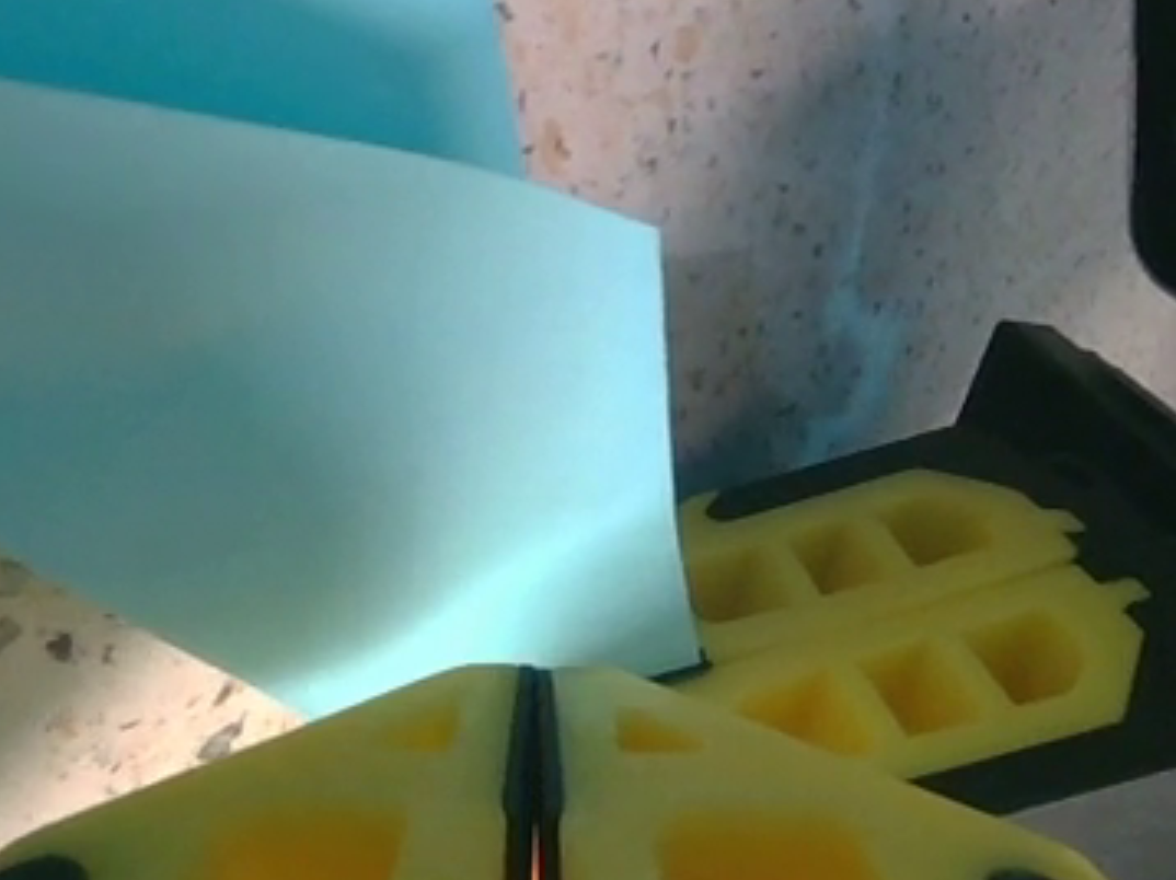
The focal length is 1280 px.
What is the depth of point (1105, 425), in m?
0.157
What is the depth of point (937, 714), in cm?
12.1
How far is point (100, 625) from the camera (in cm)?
9.5
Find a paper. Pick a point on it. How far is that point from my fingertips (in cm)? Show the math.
Where the fingertips would meet: at (536, 727), depth ≈ 9.3 cm
Paper: at (303, 398), depth ≈ 9.5 cm
Forward = object depth - fingertip depth = 9.5 - 9.3 = 0.2 cm
Right of the fingertips ≈ -1.7 cm
Down from the fingertips ≈ -2.4 cm
Total distance = √(forward² + right² + down²) = √(0.2² + (-1.7)² + (-2.4)²) = 2.9 cm
